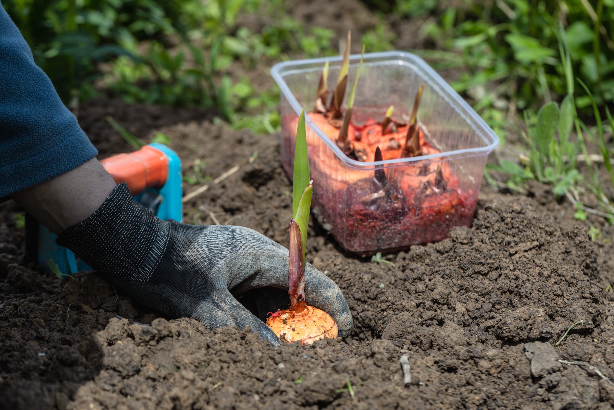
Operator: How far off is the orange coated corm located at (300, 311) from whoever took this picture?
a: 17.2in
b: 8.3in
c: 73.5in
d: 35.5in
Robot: a
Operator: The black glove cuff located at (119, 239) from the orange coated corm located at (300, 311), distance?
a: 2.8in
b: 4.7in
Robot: b
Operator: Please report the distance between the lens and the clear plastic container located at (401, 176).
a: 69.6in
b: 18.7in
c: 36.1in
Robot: b
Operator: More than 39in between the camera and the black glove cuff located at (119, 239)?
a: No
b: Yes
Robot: a
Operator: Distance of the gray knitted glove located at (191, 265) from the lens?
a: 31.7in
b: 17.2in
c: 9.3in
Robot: b
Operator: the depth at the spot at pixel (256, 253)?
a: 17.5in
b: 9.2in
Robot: a
